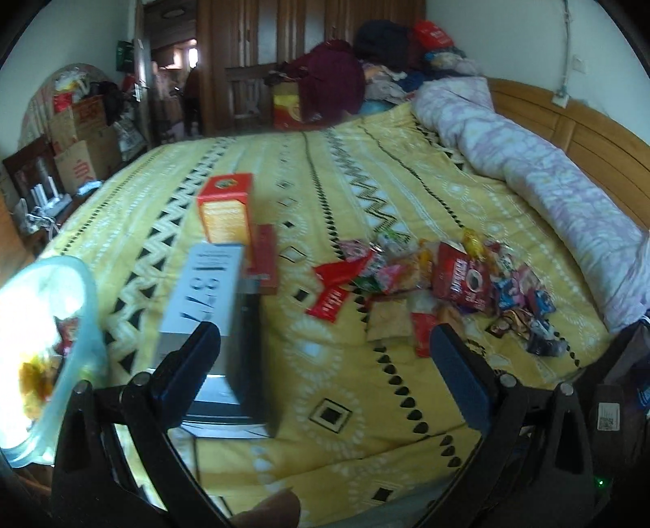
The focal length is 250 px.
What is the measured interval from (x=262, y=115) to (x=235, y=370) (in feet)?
6.442

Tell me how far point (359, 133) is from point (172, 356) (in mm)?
1268

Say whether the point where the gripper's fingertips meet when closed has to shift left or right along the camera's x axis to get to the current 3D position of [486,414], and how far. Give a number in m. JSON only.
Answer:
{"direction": "right", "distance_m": 0.051}

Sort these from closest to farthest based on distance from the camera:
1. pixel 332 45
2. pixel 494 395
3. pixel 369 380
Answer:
pixel 494 395
pixel 369 380
pixel 332 45

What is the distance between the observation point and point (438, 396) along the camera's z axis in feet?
0.790

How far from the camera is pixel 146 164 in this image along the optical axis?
81.9 cm

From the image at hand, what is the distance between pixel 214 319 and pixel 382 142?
1.084m

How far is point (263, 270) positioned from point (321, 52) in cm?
162.4

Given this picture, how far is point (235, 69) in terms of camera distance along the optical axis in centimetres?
143.0

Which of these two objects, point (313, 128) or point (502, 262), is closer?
point (502, 262)

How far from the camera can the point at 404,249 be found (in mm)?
427

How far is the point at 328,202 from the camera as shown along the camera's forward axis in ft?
1.953

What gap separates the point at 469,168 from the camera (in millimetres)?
776

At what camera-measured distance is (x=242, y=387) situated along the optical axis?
19.4 cm

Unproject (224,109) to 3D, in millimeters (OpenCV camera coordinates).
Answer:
(-768, -1201, 1632)

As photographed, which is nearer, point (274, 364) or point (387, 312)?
point (274, 364)

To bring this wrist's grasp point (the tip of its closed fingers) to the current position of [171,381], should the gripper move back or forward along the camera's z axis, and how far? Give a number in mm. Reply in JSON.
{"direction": "back", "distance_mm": 67}

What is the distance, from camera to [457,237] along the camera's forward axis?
508mm

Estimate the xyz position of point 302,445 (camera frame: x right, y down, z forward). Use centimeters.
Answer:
(-1.9, 19.3, 20.6)

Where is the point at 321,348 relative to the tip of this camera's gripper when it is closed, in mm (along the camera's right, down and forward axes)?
(2, 81, 179)

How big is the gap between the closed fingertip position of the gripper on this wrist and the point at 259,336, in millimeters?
143

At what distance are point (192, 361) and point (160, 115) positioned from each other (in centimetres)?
255.8

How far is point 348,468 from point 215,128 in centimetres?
219.7

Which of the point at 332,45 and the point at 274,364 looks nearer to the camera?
the point at 274,364

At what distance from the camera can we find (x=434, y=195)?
25.40 inches

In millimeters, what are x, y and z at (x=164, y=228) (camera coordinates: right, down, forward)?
(-357, -71, 487)

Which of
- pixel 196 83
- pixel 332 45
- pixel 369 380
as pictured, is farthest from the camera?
pixel 196 83
